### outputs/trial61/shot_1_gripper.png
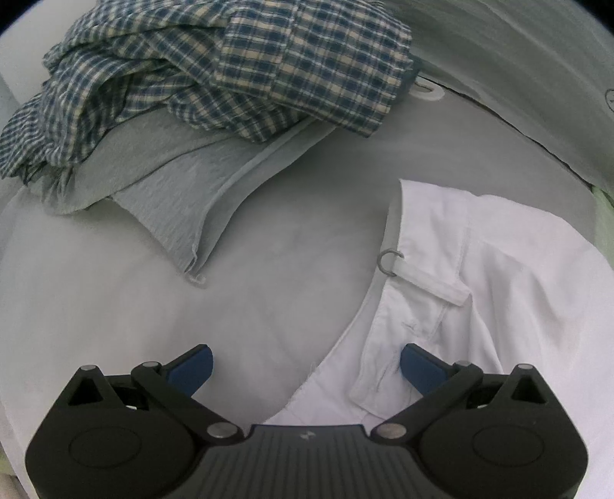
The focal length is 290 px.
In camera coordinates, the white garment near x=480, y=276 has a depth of 14.0 cm.
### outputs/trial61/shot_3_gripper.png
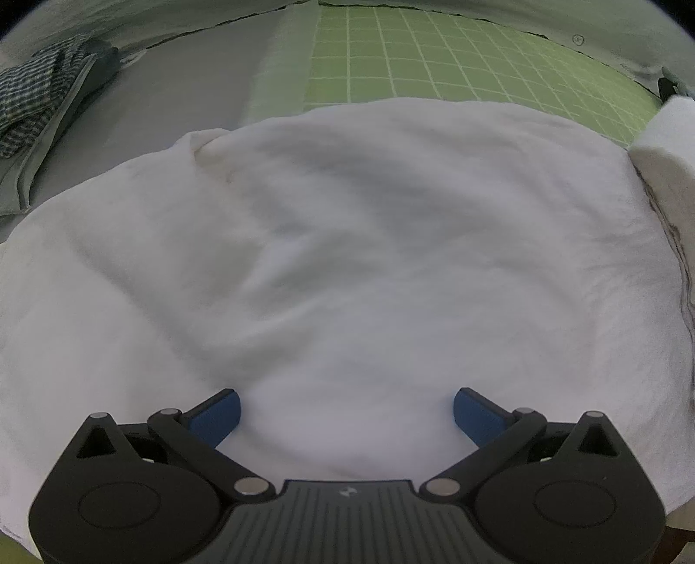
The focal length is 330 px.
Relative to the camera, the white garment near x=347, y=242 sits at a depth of 15.9 cm.
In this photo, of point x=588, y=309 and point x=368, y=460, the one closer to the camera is point x=368, y=460.
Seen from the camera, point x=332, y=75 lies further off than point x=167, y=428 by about 18.7 cm.
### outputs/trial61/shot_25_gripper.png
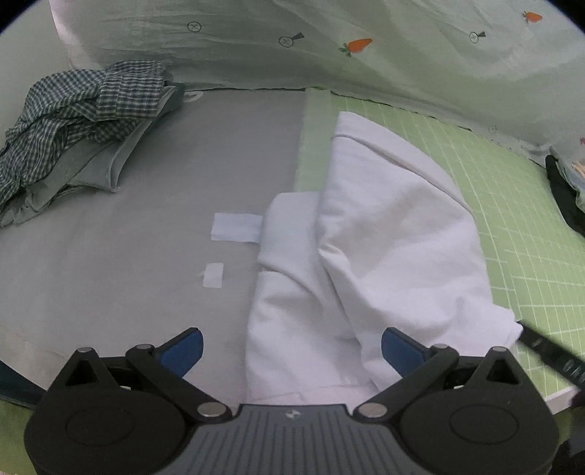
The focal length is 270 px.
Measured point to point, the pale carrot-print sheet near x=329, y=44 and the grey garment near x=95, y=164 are 47.5 cm apart.
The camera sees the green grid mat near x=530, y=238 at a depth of 37.3 cm.
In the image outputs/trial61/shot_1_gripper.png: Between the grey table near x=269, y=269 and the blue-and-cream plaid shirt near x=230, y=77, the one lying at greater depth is the grey table.
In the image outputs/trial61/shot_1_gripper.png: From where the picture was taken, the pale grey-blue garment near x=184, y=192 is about 16.5 cm away.
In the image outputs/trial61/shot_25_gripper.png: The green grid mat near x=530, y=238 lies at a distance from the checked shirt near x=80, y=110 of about 77.6 cm.
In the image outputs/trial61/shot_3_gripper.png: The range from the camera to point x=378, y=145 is 15.9 cm.
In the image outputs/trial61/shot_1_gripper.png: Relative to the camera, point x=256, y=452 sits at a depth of 5.0 cm.
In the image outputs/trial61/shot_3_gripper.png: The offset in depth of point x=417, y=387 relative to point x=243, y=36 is -16.1 cm.
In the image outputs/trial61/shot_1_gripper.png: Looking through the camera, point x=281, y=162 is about 17.9 cm away.
